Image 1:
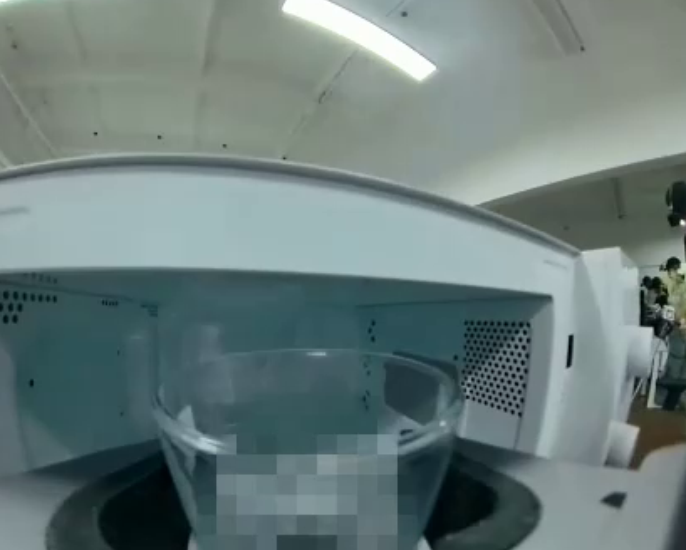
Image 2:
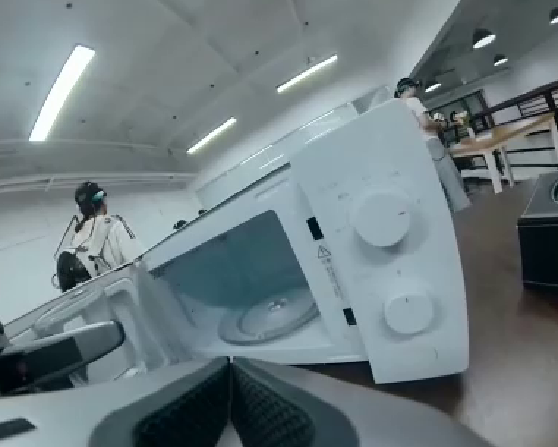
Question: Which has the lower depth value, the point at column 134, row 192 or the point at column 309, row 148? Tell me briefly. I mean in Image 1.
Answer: The point at column 134, row 192, I think.

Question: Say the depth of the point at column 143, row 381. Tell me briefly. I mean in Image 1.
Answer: 0.22 m.

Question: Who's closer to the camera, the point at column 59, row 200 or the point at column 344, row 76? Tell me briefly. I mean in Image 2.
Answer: Looks like the point at column 59, row 200.

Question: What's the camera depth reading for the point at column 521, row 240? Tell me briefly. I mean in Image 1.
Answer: Estimated at 0.12 m.

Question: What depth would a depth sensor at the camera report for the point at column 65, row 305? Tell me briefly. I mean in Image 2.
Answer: 0.22 m.

